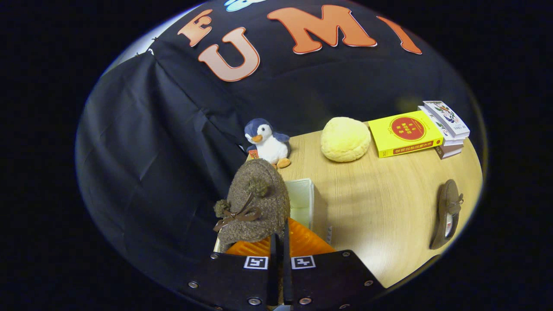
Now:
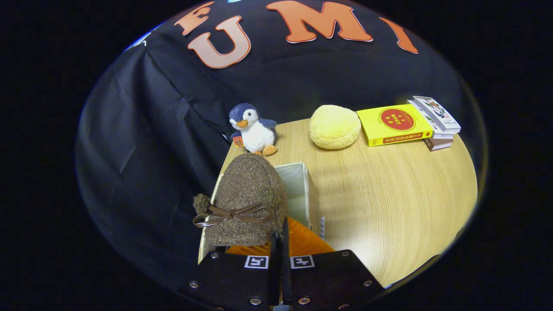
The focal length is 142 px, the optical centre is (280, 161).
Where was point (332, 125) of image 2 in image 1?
[342, 139]
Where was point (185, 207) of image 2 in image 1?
[203, 213]
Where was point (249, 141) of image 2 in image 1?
[264, 154]
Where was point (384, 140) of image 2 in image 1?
[394, 151]
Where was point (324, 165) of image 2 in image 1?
[334, 177]
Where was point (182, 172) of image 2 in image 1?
[201, 181]
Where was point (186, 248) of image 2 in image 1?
[201, 251]
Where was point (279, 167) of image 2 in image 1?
[290, 182]
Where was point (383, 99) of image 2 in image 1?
[394, 107]
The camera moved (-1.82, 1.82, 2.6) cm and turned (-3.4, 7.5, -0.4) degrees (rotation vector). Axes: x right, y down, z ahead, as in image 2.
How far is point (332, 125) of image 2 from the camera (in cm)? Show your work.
Same point in image 1: (342, 139)
Lens distortion: too large to triangulate
Estimated depth ~ 36.8 cm
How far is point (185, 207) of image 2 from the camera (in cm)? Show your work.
Same point in image 1: (203, 213)
Lens distortion: too large to triangulate
Estimated depth ~ 63.8 cm
